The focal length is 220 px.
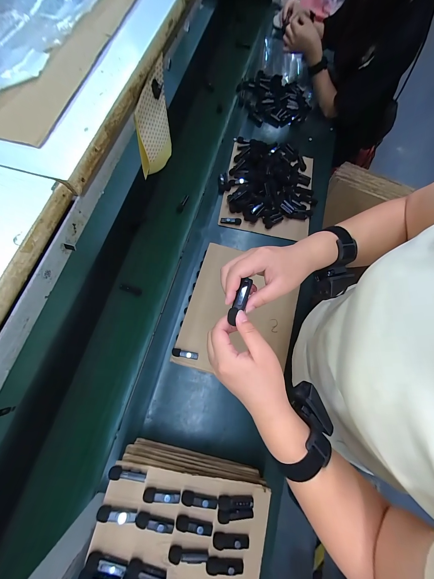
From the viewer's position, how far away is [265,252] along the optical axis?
0.879 feet

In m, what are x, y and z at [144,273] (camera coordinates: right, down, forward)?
(-0.242, -0.055, 0.741)

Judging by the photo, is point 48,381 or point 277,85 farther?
point 277,85

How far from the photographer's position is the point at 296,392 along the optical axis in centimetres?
30.0

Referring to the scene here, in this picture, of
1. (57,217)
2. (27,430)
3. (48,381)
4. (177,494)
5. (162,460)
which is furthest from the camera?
(48,381)

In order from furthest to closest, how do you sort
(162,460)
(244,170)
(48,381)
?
(244,170)
(48,381)
(162,460)

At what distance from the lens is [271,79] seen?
862 millimetres

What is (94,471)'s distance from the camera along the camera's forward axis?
1.759 feet

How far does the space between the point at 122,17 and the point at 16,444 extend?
0.83 meters

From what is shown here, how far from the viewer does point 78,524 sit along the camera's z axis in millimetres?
386

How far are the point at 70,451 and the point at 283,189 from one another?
97.3 centimetres

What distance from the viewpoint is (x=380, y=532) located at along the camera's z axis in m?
0.22

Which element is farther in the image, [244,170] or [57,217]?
[244,170]

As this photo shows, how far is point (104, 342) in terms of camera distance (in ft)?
2.40

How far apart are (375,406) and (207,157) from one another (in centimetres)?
150.4

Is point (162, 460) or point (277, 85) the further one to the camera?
point (277, 85)

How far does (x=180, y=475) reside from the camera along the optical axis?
410mm

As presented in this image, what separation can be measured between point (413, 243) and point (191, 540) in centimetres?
57.1

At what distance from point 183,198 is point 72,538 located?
80.0 cm

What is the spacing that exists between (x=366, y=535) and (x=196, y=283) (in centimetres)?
51.2

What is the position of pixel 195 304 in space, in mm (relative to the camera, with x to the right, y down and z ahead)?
(-57, 40, 587)

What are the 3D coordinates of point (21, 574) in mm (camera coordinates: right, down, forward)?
(-354, 516, 398)

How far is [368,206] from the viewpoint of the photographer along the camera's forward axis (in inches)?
32.25
